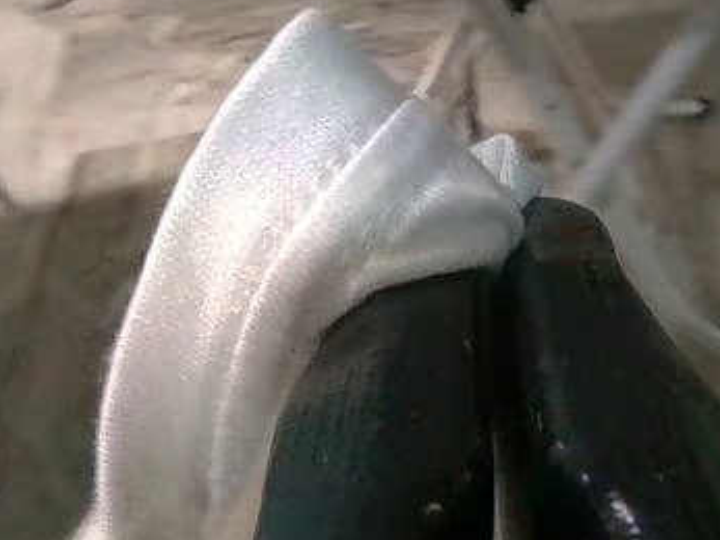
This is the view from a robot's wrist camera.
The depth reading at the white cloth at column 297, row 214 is 7.1 centimeters.
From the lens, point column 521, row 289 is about 6.7 centimeters away.
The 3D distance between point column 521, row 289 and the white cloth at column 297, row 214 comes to 1.9 centimeters.
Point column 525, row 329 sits 6.5 centimeters from the camera.
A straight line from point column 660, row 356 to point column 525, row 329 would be 1.0 centimeters long.
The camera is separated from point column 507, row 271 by 7.1 centimeters.
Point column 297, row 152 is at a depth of 7.4 centimeters.
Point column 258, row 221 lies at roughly 7.3 centimeters from the camera.
